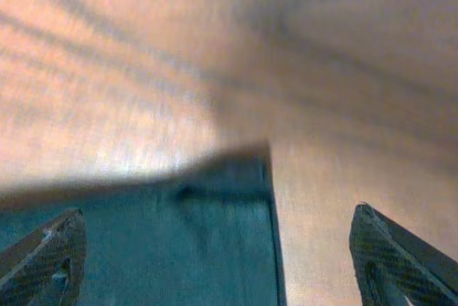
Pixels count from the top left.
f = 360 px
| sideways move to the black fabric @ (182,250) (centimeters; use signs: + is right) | -1.5 |
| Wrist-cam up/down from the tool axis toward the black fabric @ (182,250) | down |
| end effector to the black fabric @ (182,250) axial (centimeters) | 4.8 |
